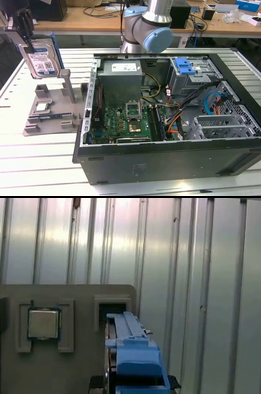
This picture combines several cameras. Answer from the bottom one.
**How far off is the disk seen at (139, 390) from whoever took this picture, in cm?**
~12.2 cm

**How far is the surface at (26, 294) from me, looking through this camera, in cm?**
~33.7 cm

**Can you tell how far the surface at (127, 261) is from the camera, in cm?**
~35.6 cm

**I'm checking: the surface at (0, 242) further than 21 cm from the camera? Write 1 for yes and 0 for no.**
1

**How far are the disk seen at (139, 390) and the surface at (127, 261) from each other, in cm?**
~24.8 cm

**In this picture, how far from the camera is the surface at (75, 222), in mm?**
~352 mm

